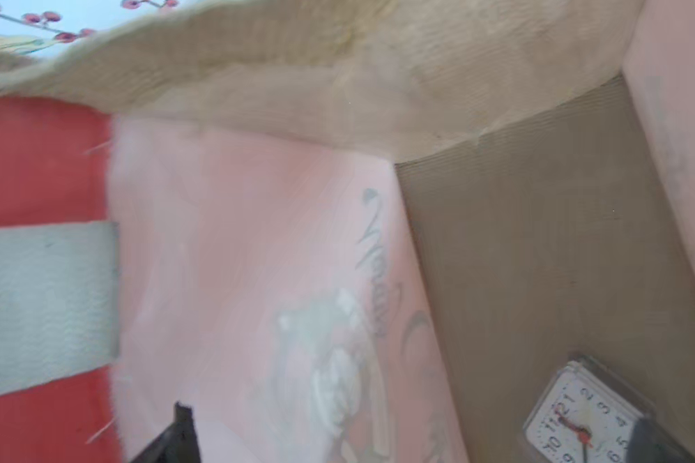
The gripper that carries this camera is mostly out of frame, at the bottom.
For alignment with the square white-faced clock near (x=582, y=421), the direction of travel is right.
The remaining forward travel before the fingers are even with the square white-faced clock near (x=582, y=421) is 11.7 centimeters.
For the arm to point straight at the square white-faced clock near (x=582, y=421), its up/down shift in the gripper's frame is 14.4 centimeters down.
